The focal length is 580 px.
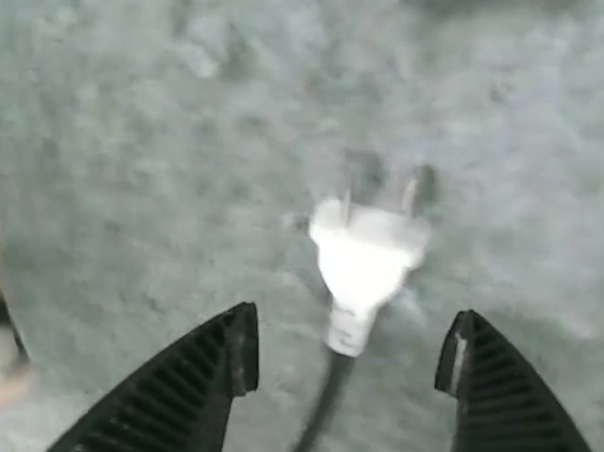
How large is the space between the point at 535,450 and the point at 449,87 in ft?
0.240

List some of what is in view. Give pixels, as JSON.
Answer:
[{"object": "two-prong plug", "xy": [366, 259]}]

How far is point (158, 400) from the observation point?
97 mm

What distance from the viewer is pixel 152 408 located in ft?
0.313

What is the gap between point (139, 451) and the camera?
0.087 metres

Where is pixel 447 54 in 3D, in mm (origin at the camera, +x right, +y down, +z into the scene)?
(30, -36, 121)

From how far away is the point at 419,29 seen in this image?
120 mm

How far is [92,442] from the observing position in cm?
8.7

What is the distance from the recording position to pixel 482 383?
10.2 centimetres

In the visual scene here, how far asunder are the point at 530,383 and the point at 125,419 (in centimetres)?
6.8

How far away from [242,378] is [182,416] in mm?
26

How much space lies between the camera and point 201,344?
0.368 feet

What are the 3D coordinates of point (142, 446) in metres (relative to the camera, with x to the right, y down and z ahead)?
(-0.024, 0.034, 0.088)

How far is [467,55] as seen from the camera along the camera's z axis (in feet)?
0.396
